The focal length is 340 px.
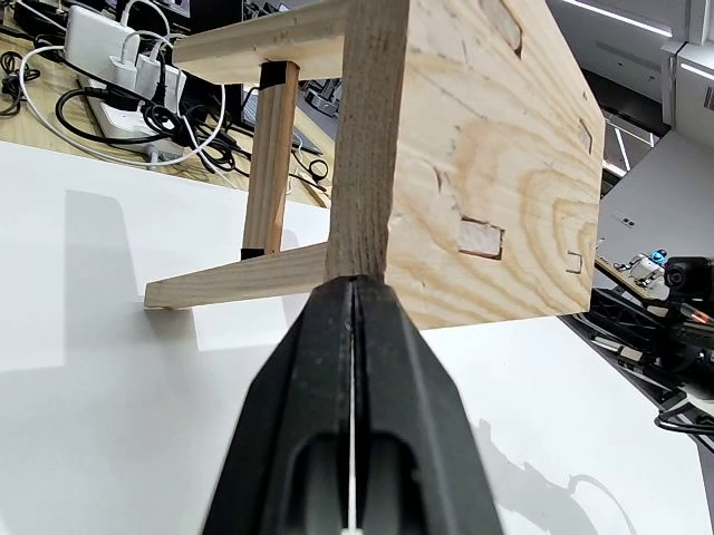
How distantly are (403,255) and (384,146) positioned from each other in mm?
32

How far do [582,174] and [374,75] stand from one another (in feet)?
0.56

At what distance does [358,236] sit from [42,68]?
1.946 ft

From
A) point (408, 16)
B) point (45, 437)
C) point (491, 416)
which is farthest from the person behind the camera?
point (491, 416)

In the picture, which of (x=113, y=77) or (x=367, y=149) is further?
(x=113, y=77)

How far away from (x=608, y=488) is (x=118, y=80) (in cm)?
76.7

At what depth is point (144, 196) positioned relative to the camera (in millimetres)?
345

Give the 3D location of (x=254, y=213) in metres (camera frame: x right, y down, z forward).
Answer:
(-0.054, -0.034, 0.183)

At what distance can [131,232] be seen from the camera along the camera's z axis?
0.30 meters

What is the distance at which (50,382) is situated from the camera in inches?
7.09

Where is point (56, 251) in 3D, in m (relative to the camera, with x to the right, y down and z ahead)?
(-0.214, -0.018, 0.242)

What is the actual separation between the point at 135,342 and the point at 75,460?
7.7 centimetres

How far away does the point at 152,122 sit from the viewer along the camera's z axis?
40.6 centimetres

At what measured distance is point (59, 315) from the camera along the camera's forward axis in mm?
210

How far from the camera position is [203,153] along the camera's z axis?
468 millimetres

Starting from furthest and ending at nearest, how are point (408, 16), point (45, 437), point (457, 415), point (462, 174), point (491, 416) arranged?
point (491, 416)
point (45, 437)
point (462, 174)
point (408, 16)
point (457, 415)

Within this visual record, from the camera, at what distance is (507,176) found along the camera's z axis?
138 millimetres

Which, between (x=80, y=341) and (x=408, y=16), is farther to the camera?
(x=80, y=341)

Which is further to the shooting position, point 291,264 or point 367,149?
point 291,264

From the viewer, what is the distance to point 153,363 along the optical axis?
219 millimetres

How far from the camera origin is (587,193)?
22.2 cm

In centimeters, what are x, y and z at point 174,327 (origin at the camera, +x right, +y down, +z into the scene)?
(-13.2, 3.7, 24.8)

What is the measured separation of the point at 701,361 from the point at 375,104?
0.32m
